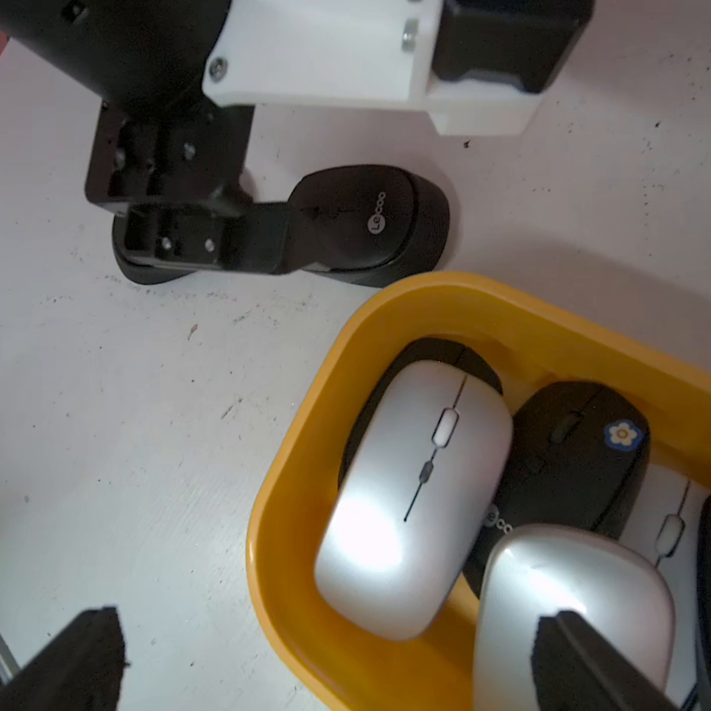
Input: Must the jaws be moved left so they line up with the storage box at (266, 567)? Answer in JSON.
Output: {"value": true}
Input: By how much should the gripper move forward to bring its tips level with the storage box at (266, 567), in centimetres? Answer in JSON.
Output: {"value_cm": 8.8}
